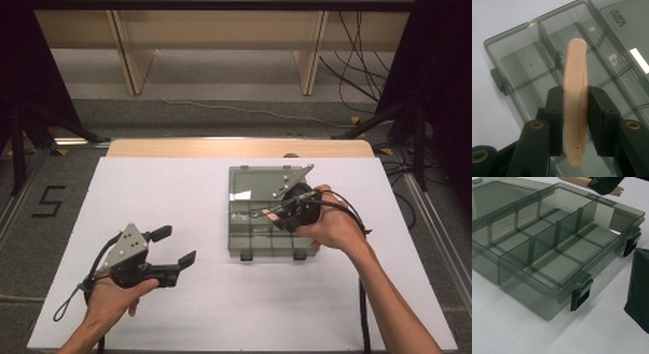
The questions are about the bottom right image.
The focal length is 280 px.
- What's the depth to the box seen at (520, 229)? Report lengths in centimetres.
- 36.1 cm
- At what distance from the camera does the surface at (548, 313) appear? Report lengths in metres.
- 0.246 m
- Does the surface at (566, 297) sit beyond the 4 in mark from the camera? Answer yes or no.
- yes
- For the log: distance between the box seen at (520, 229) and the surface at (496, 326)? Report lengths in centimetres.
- 16.0 cm
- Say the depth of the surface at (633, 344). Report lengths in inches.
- 9.9 in
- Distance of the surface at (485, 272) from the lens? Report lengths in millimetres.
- 276 mm
